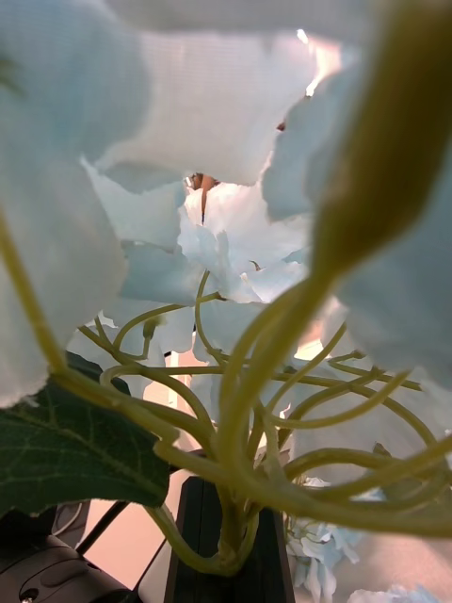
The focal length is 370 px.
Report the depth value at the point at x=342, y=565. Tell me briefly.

The depth is 39.2 centimeters.

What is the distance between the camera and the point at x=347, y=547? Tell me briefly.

40.5 centimeters from the camera.

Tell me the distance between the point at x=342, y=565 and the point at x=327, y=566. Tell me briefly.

It comes to 1.6 centimeters.

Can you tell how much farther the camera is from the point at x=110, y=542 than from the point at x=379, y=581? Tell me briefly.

Around 16.2 centimeters deeper.

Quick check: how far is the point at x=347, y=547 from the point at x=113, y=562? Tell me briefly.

It's about 31.4 centimeters.

